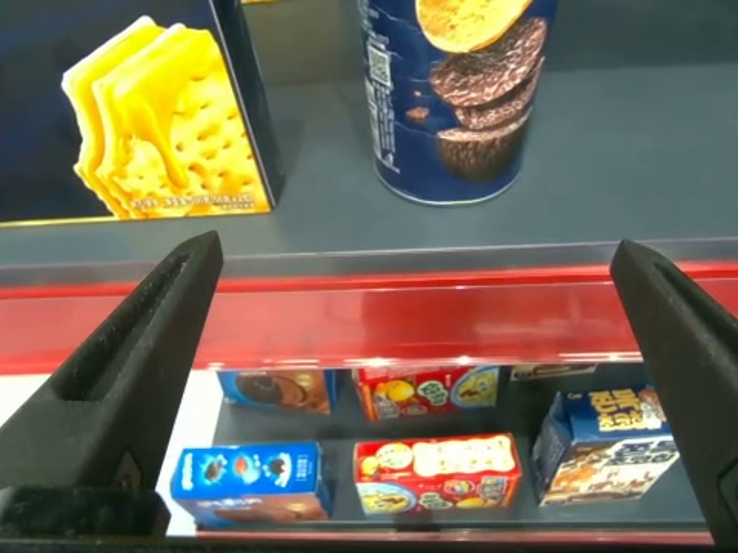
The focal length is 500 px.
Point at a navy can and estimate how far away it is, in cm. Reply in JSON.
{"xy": [454, 51], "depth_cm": 16.0}
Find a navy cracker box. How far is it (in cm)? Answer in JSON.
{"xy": [603, 453], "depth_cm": 40.3}
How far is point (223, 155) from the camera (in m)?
0.191
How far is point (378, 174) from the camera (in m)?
0.216
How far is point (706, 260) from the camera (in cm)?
19.1
